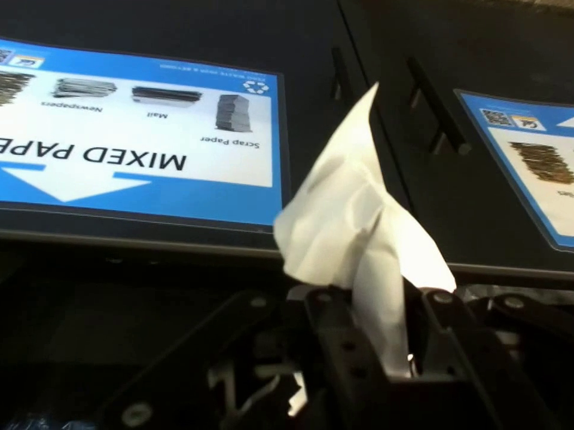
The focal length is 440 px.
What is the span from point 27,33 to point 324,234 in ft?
1.40

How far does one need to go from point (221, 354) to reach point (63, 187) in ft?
0.76

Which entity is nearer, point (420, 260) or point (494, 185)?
point (420, 260)

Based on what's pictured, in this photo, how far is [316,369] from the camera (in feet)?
0.33

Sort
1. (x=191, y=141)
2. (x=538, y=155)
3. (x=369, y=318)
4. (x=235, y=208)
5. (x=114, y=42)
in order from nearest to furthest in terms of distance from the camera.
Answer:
1. (x=369, y=318)
2. (x=235, y=208)
3. (x=191, y=141)
4. (x=538, y=155)
5. (x=114, y=42)

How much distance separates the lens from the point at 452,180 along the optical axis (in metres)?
0.35

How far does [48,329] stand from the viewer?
55.8cm

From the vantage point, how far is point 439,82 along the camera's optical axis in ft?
1.60

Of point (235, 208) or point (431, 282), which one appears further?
point (235, 208)

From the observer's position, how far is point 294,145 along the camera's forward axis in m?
0.36

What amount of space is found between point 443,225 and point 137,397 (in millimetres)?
270

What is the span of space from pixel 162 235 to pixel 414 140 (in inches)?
9.37

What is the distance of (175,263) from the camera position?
27.8cm

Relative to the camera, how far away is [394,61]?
510mm

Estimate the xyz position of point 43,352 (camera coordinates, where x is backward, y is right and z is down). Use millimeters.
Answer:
(-558, -313, 178)

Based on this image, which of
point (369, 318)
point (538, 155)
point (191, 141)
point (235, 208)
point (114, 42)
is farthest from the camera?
point (114, 42)

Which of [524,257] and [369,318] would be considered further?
[524,257]

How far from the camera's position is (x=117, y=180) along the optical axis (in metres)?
0.30

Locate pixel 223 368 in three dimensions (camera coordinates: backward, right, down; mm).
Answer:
(-99, -14, 35)

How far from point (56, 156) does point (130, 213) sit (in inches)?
3.05

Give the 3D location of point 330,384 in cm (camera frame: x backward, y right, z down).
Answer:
(-8.7, 0.9, 3.4)

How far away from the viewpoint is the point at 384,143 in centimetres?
38.2

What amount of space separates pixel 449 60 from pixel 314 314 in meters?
0.51
